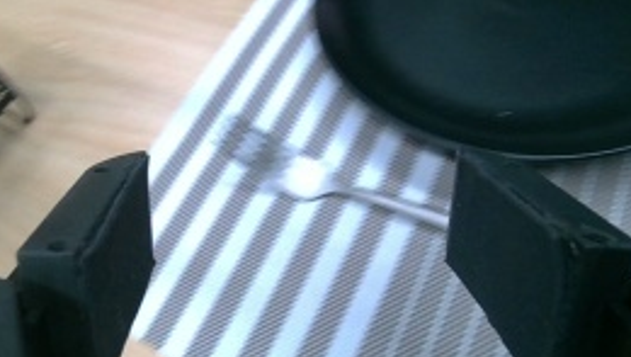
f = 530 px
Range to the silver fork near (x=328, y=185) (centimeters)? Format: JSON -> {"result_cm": 26.6}
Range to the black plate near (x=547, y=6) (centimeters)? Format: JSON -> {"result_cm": 29.3}
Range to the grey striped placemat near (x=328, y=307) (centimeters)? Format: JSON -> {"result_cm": 23.8}
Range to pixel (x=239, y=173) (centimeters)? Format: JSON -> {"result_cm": 27.8}
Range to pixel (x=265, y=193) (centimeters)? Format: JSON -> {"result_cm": 27.0}
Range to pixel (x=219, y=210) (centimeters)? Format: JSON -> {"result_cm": 26.9}
